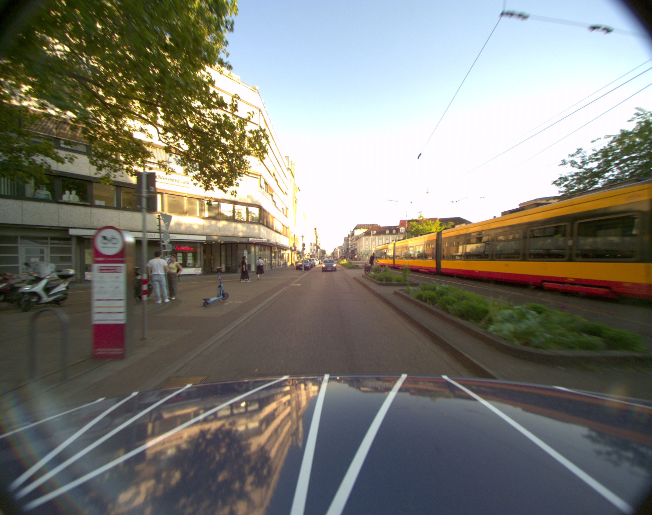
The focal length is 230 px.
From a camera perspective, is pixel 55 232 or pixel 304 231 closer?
pixel 55 232

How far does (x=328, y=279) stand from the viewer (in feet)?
56.2

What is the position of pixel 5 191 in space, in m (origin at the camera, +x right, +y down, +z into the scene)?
(-21.84, -4.67, 15.56)

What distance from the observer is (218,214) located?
25254 mm

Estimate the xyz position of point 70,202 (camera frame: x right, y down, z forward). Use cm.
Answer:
(-1621, -362, 1444)

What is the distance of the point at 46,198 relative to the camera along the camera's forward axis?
13.6 meters

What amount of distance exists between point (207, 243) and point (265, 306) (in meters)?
17.6

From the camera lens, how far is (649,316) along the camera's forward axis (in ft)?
18.4

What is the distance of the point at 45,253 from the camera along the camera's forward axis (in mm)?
13991

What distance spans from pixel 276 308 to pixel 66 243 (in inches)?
651

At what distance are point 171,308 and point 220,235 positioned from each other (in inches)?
553

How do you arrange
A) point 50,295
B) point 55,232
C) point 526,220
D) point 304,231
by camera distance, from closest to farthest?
point 50,295 < point 526,220 < point 55,232 < point 304,231

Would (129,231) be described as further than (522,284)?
Yes

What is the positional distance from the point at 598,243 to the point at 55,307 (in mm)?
18756

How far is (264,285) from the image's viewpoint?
14.3 metres

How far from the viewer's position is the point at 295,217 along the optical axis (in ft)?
160

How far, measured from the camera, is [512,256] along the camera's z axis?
41.6ft

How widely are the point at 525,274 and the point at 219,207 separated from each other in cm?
2148

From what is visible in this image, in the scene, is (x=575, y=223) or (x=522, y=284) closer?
(x=575, y=223)

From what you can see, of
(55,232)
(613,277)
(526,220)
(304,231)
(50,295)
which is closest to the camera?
(613,277)

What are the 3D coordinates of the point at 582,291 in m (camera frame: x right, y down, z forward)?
(7.94, 0.97, 7.14)

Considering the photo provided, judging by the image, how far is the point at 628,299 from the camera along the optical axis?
6.06 metres

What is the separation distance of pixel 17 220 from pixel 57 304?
35.7ft
